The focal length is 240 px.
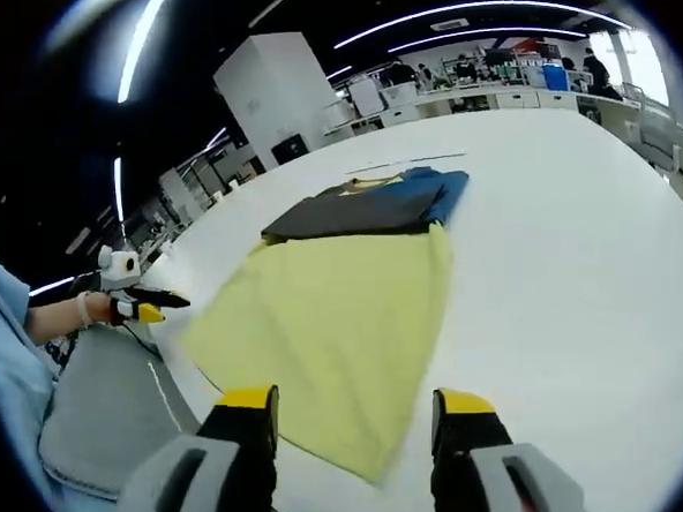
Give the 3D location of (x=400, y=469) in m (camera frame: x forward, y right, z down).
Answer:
(0.089, 0.031, 0.113)

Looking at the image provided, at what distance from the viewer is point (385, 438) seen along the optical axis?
0.107m

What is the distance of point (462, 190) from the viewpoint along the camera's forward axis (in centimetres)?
28.8

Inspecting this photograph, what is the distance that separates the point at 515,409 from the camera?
0.086 metres

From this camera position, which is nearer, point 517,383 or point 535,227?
point 517,383

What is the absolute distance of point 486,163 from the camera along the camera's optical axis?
0.328m

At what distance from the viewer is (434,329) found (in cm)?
15.4

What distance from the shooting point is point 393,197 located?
32.9cm

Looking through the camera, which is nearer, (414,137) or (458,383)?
(458,383)

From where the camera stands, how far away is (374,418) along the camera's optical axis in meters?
0.121

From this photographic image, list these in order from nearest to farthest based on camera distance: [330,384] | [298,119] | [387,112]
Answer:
[330,384] < [387,112] < [298,119]

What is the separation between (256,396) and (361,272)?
6.70 inches

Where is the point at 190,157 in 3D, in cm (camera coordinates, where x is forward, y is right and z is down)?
(461.1, -354.7, -239.2)

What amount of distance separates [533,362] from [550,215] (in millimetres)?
170

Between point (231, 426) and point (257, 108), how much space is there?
3.400 metres

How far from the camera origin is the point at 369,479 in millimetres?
90

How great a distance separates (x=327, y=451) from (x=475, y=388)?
9.8 cm

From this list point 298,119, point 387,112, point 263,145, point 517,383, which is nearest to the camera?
point 517,383

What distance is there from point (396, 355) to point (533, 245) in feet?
0.513

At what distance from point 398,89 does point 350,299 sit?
242.4cm

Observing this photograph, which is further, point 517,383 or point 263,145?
point 263,145

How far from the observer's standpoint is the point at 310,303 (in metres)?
0.235

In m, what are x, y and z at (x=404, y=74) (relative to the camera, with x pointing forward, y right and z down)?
(3.079, 0.979, -3.015)
